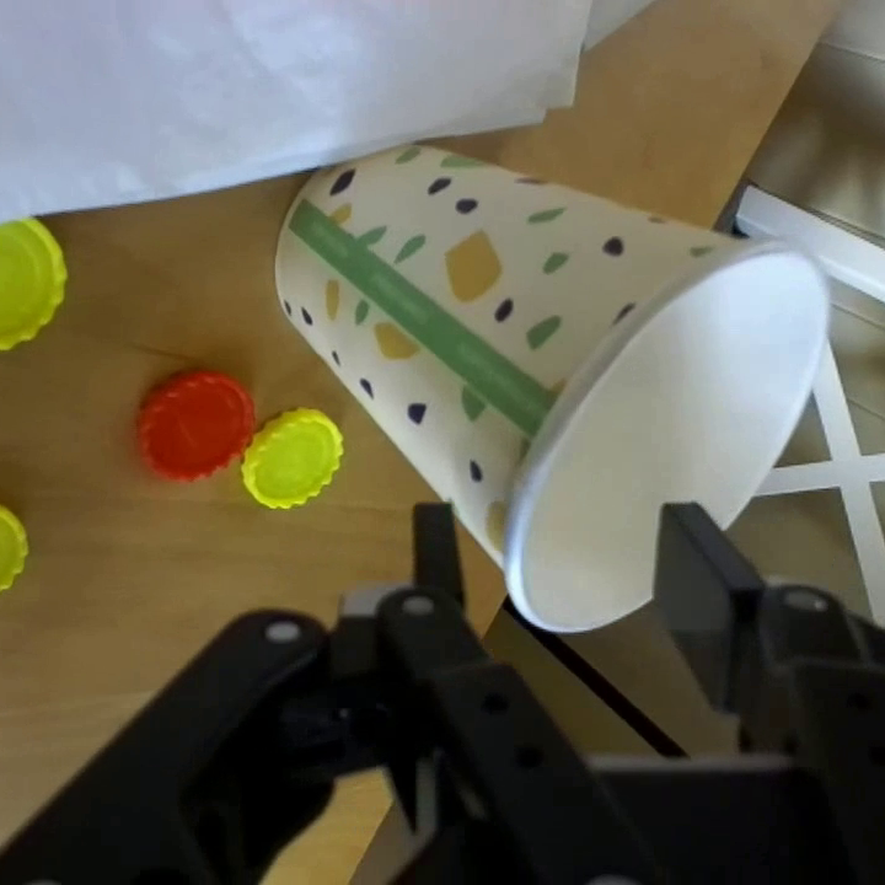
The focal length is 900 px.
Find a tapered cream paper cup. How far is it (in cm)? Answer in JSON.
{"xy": [573, 342], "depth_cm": 15.2}
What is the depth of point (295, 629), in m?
0.12
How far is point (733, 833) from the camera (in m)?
0.09
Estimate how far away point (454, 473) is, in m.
0.17
